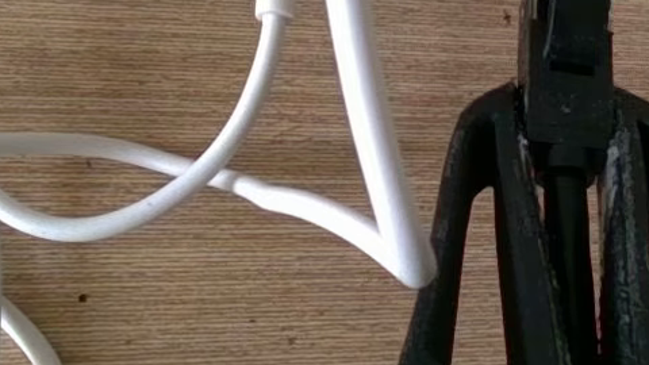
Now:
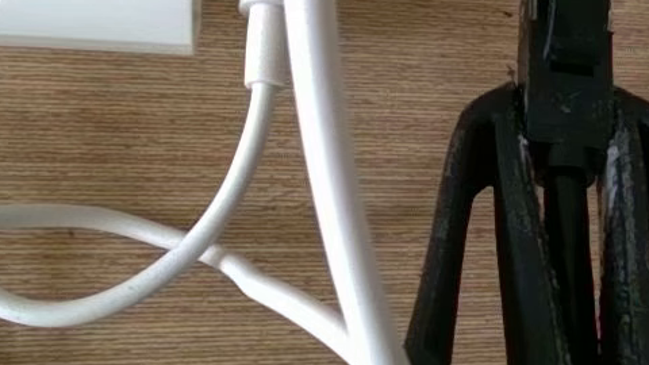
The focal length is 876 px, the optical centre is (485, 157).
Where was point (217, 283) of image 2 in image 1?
[227, 211]
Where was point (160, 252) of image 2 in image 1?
[173, 177]
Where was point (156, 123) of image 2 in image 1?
[168, 61]
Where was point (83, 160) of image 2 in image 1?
[99, 94]
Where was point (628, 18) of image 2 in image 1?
out of view
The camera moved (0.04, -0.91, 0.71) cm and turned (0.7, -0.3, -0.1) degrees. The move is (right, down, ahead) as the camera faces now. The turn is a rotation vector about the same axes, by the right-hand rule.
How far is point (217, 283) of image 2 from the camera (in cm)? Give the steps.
Match in image 1: (227, 211)
Lens distortion: small
Without the rotation = (227, 211) rotated by (-0.7, 0.3, 0.1) degrees = (232, 221)
Parallax in y = 221 − 283 = -62 px
Pixels from centre = 221 − 157 = 64 px
Depth = (focal length × move down − pixels from centre × move ahead) ÷ parallax = (876 × (-0.91) − 64 × 0.71) ÷ (-62) = (-797.16 − 45.44) ÷ (-62) = -842.6 ÷ (-62) = 13.6 cm
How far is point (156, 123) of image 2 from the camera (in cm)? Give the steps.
Match in image 1: (168, 61)
Lens distortion: small
Without the rotation = (168, 61) rotated by (-0.7, 0.3, 0.1) degrees = (174, 71)
Parallax in y = 71 − 123 = -52 px
Pixels from centre = 71 − 157 = -86 px
Depth = (focal length × move down − pixels from centre × move ahead) ÷ parallax = (876 × (-0.91) − (-86) × 0.71) ÷ (-52) = (-797.16 − (-61.06)) ÷ (-52) = -736.1 ÷ (-52) = 14.2 cm
